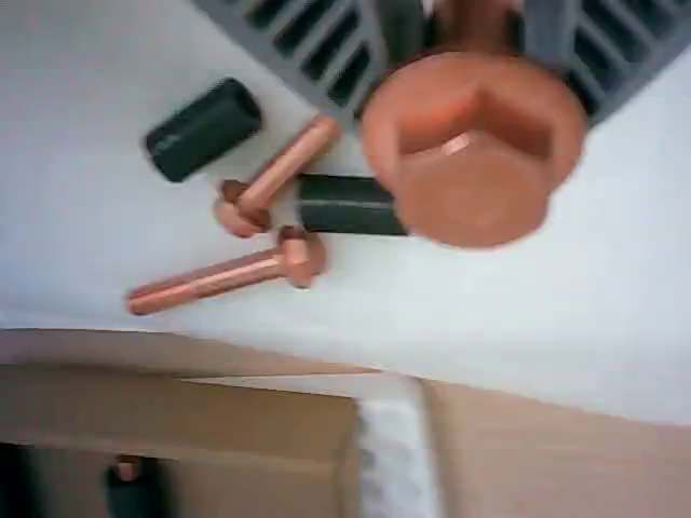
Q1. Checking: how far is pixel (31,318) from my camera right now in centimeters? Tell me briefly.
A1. Roughly 26 cm from the viewpoint.

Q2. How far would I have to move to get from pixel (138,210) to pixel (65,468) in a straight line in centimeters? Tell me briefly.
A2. roughly 14 cm

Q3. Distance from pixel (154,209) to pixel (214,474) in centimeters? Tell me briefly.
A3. Roughly 14 cm.

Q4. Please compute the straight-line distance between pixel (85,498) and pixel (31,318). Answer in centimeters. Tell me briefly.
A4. ~10 cm

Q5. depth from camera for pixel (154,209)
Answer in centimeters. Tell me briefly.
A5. 24 cm from the camera.

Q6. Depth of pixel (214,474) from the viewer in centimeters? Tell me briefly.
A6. 25 cm from the camera.

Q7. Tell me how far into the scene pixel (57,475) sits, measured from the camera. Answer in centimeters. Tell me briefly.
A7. It's about 25 cm away.

